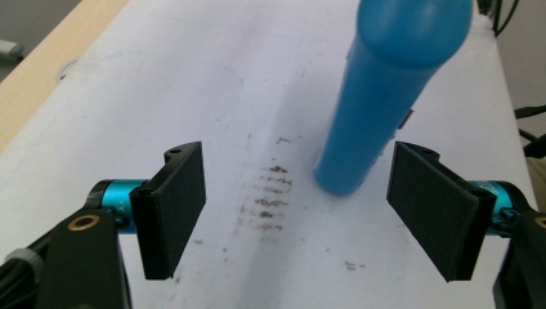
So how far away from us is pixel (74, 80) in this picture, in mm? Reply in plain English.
The camera is 317 millimeters from pixel (74, 80).

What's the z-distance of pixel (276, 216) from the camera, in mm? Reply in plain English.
Around 244 millimeters.

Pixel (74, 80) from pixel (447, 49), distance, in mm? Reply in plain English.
Roughly 364 millimeters in a straight line.

